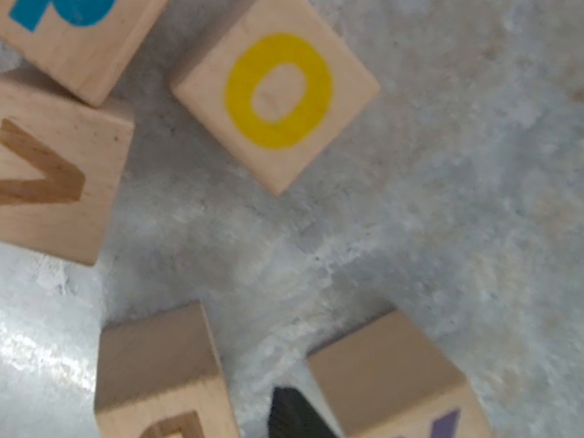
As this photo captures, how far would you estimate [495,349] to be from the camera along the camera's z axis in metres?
0.17

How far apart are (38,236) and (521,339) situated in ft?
0.47

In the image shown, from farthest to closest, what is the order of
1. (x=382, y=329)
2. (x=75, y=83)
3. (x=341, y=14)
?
(x=382, y=329)
(x=341, y=14)
(x=75, y=83)

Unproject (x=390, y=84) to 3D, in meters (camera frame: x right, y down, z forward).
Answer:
(0.024, -0.033, 0.135)

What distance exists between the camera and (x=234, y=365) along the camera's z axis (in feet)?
0.48

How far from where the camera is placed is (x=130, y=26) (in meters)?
0.08

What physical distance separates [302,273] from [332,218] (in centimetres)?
1.7

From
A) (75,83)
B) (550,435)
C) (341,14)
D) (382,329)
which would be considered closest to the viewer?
(75,83)

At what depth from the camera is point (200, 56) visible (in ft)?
0.30

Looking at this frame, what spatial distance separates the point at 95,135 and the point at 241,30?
1.34 inches

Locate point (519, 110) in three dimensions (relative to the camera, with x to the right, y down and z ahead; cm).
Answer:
(5.7, -2.8, 14.9)

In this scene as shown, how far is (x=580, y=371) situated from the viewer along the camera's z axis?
18.2 cm

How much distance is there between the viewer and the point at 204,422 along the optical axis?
11.5 cm

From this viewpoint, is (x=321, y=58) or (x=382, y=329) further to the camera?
(x=382, y=329)

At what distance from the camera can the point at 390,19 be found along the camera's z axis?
0.13 metres

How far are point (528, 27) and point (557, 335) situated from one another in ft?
0.28

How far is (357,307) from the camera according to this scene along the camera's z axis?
6.02 inches

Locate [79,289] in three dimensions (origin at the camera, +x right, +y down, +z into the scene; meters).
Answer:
(-0.058, 0.019, 0.126)

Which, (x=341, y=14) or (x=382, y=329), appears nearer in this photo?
(x=341, y=14)

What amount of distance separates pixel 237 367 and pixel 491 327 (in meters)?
0.07

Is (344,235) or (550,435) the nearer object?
(344,235)

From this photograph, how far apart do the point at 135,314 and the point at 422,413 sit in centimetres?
7.1

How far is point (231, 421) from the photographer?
4.60 inches
